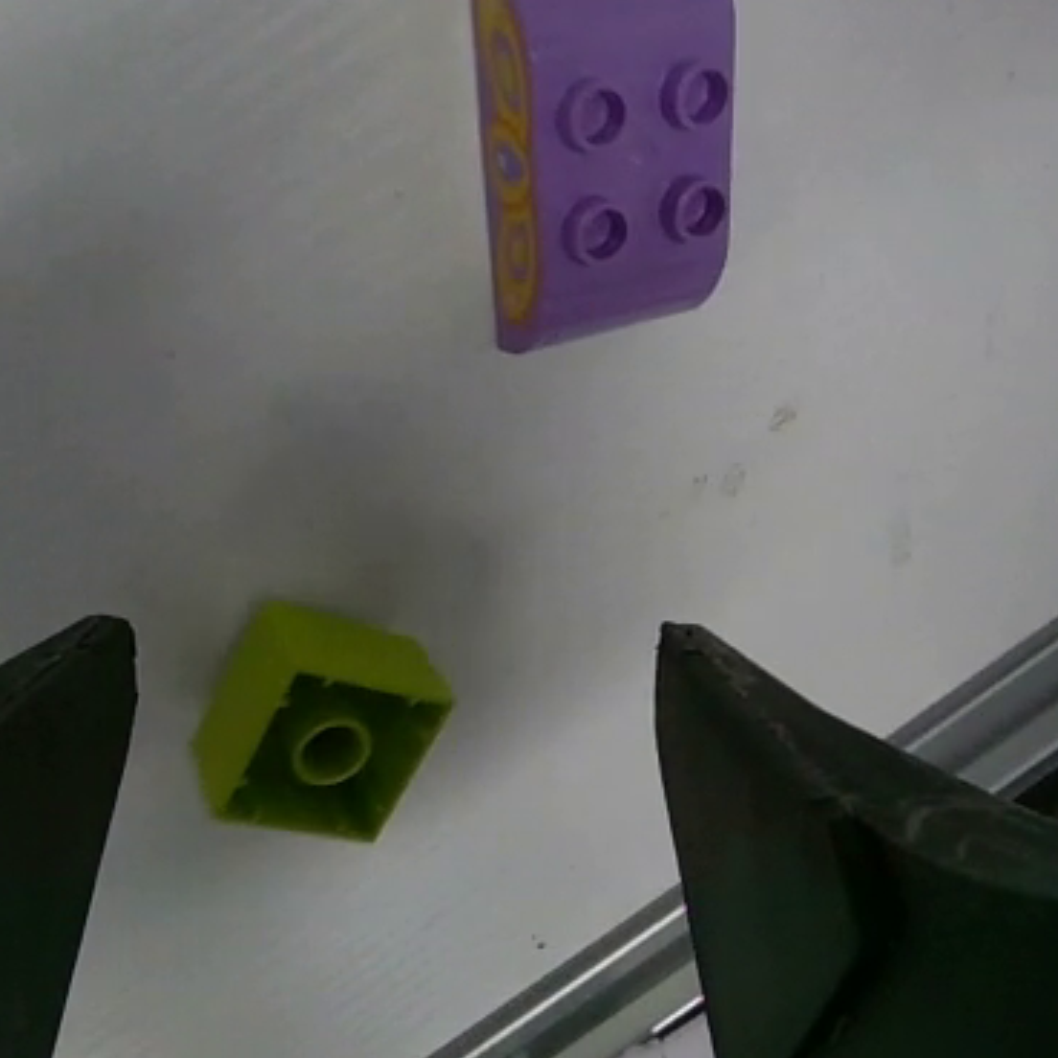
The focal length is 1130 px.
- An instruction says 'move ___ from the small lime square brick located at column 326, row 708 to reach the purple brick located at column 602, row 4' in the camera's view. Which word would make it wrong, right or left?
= left
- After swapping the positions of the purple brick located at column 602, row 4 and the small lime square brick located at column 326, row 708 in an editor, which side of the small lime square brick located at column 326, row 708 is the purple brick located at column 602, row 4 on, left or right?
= left
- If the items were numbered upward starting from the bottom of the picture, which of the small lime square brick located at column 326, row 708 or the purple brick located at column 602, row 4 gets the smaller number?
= the small lime square brick
